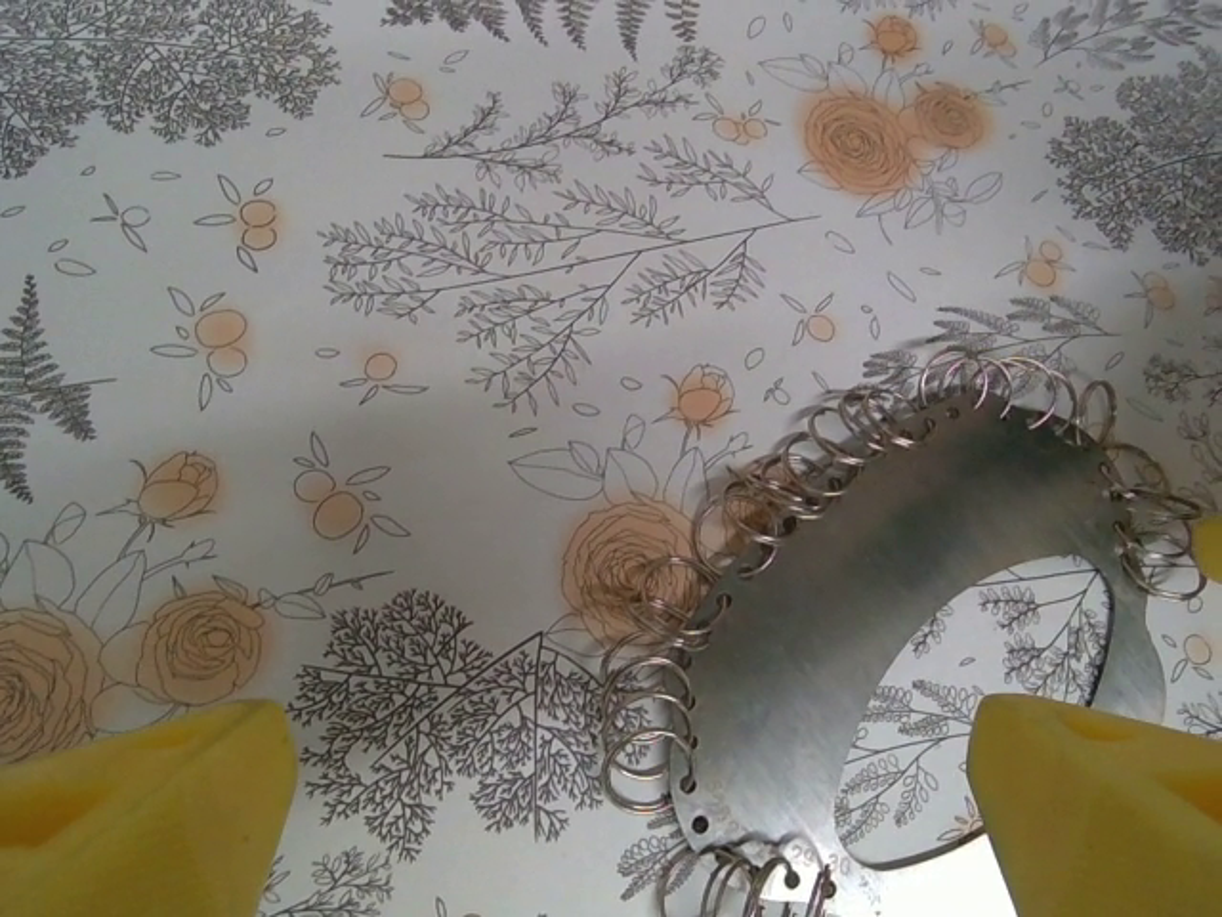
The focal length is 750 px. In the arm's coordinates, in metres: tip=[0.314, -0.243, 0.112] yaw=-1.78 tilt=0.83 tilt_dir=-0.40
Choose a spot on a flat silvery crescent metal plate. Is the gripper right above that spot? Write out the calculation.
Flat silvery crescent metal plate: at (860, 554)
Spot straight below the gripper: (551, 734)
Gap right in the image: about 0.086 m
Gap up in the image: about 0.047 m
Image right, in the arm's axes = (cos(yaw), sin(yaw)) = (cos(-1.78), sin(-1.78)) = (-0.208, -0.978)
Image up, in the arm's axes = (-sin(yaw), cos(yaw)) = (0.978, -0.208)
Move = gap right * image right + gap up * image up = 0.086 * (-0.208, -0.978) + 0.047 * (0.978, -0.208) = (0.028, -0.094) m
New position = tip + move = (0.314, -0.243) + (0.028, -0.094) = (0.342, -0.337) m
Distance to move = sqrt(0.028^2 + (-0.094)^2) = 0.098 m
Lined up (within 0.02 m)? 0.098 >= 0.02, so no
